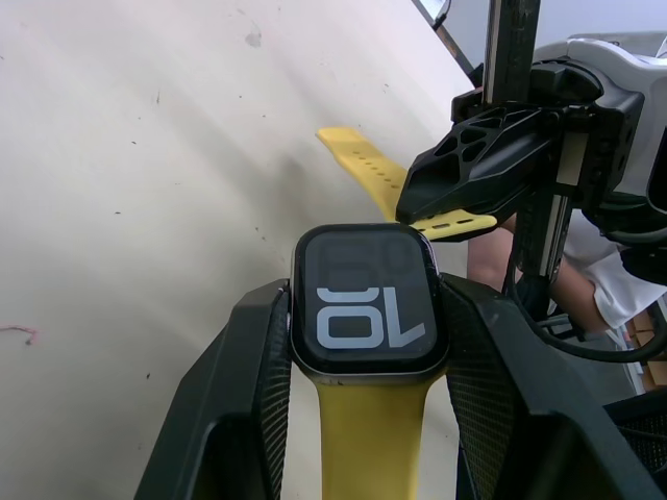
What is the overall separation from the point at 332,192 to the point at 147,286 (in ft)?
0.358

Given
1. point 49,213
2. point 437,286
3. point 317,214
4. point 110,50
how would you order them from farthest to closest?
point 317,214, point 110,50, point 49,213, point 437,286

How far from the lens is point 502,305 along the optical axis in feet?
0.245

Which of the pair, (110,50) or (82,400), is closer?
(82,400)

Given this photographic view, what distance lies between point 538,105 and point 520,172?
1.33 inches

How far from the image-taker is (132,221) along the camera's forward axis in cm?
13.4

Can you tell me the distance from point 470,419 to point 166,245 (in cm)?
10.8

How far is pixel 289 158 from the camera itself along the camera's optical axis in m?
0.199

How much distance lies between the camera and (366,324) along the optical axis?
0.283 feet

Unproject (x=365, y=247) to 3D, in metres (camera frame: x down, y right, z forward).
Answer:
(0.000, 0.008, 0.099)

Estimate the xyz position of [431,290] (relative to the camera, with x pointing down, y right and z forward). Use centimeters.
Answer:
(0.9, 2.2, 9.2)

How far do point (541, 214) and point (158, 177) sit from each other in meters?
0.147

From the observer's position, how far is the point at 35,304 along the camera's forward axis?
107 millimetres

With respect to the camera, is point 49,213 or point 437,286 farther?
point 49,213

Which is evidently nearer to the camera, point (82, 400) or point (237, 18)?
point (82, 400)

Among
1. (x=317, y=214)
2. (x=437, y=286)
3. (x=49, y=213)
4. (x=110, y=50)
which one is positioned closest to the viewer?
(x=437, y=286)

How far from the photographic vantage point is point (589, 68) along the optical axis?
0.481ft

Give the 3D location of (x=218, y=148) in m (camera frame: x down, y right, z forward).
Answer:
(-0.042, -0.048, 0.172)

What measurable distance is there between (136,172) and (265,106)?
83 mm

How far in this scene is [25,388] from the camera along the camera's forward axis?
99 mm

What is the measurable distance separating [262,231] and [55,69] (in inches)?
3.53

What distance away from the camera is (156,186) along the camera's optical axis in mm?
145

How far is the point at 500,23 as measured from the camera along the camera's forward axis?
13.1 cm
